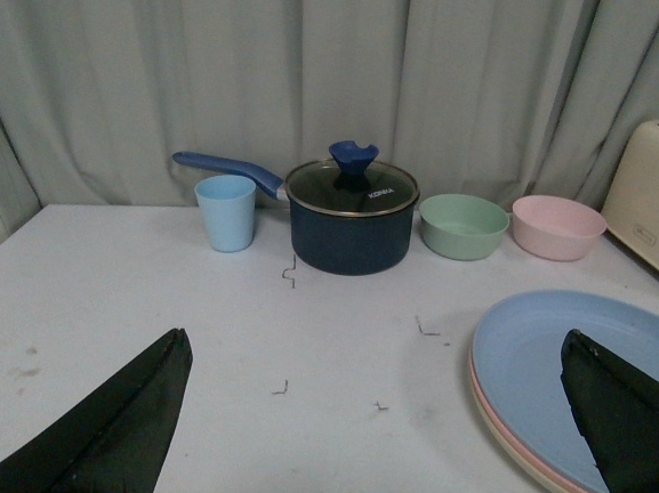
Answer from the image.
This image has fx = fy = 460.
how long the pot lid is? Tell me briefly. It comes to about 16.3 cm.
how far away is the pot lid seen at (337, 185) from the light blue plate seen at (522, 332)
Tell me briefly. Somewhere around 26.6 cm.
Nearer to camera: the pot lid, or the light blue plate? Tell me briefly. Going with the light blue plate.
